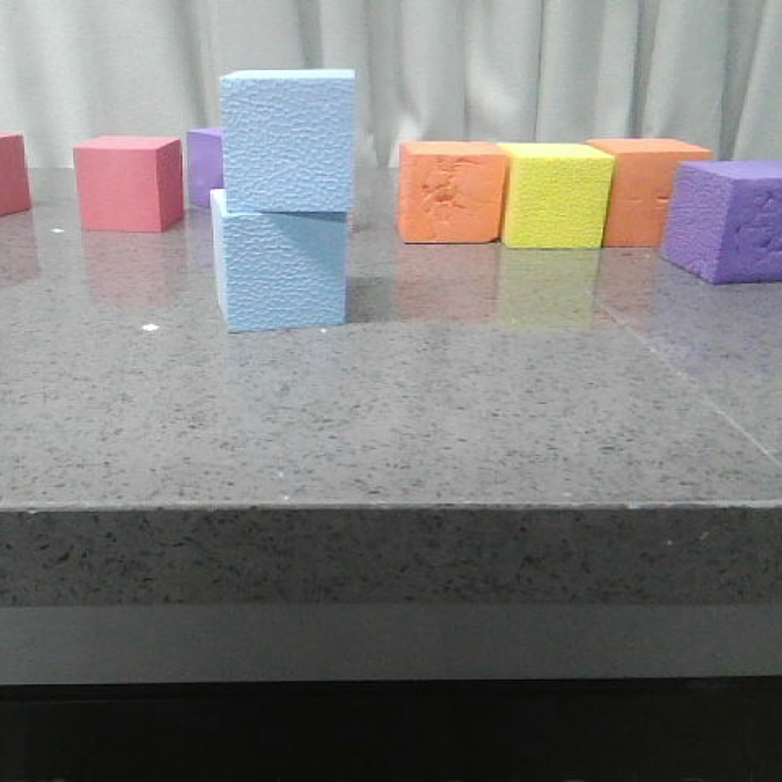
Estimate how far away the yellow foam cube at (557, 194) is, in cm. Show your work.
Endpoints: (504, 194), (610, 194)
Actual span ≈ 6.7 cm
Span in pixels = 610 − 504 = 106 px
Focal length ≈ 800 px
Depth = focal length × actual span ÷ span in pixels = 800 × 6.7 ÷ 106 = 50.6 cm
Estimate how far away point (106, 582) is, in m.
0.27
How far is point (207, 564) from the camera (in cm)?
26.4
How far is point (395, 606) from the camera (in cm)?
29.4
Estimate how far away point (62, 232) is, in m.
0.89
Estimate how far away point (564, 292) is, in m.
0.54
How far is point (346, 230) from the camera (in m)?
0.38
